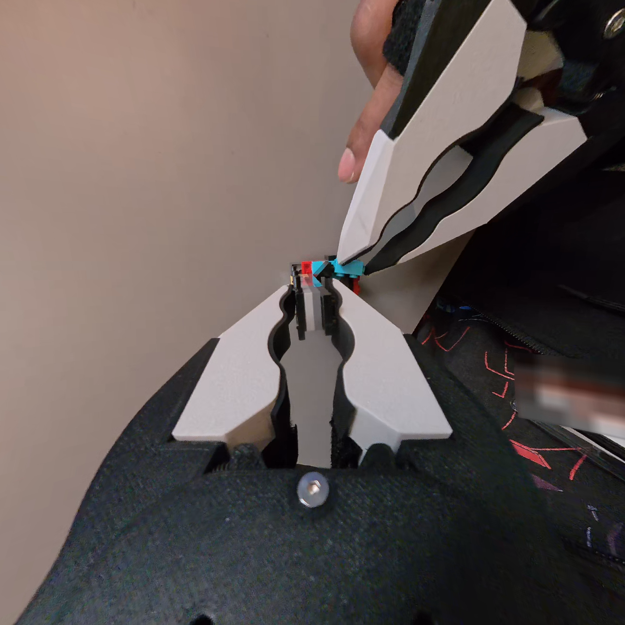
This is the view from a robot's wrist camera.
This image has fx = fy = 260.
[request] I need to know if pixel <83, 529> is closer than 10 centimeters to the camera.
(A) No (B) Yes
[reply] B
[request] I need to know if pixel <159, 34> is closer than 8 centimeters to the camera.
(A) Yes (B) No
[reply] B
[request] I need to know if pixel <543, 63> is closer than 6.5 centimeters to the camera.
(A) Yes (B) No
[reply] B
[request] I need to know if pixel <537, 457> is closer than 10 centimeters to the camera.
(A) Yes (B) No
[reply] B
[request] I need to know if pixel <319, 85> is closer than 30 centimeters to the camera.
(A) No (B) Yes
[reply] B
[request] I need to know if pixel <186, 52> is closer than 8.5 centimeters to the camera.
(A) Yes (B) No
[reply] B
